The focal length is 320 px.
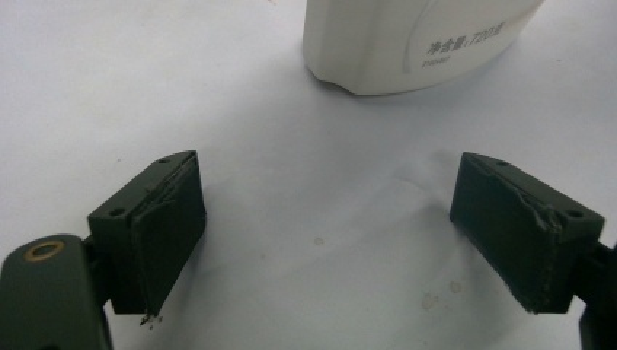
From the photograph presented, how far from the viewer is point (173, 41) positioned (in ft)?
0.442

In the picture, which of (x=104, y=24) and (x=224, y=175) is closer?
(x=224, y=175)

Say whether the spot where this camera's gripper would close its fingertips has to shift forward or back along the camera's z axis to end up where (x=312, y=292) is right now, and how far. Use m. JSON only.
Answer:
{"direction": "back", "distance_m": 0.018}

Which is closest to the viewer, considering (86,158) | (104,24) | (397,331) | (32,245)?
(32,245)

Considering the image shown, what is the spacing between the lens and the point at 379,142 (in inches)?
4.56

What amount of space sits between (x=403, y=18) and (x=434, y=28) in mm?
12

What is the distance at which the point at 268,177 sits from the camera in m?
0.109

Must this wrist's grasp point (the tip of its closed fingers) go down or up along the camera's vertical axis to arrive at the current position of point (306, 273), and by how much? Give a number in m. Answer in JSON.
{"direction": "down", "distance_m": 0.028}

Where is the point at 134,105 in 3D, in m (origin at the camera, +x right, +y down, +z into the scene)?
(-0.067, -0.027, 0.120)

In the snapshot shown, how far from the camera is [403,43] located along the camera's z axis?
0.099 meters

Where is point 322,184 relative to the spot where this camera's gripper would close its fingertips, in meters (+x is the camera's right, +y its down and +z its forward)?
(-0.005, 0.001, -0.003)

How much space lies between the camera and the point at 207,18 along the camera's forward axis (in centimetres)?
14.1

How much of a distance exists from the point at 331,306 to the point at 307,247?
1.9 cm

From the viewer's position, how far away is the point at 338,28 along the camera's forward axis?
0.327 ft

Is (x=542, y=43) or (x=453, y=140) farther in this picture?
(x=542, y=43)

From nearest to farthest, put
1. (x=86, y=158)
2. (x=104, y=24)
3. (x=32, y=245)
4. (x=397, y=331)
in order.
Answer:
1. (x=32, y=245)
2. (x=397, y=331)
3. (x=86, y=158)
4. (x=104, y=24)

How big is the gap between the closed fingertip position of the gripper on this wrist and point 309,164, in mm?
11

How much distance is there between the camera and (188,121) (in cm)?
11.8

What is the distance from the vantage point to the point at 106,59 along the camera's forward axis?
130 mm

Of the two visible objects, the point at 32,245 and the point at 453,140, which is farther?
the point at 453,140

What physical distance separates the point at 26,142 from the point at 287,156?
9.4cm

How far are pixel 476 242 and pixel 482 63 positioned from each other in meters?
0.084

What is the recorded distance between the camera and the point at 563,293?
63 millimetres

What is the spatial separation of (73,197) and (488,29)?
150 mm

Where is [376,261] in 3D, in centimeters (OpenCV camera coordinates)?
(2.1, 2.7, 9.8)

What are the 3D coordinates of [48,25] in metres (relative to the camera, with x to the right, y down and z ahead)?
(-0.114, -0.065, 0.137)

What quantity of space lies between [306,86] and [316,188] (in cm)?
4.4
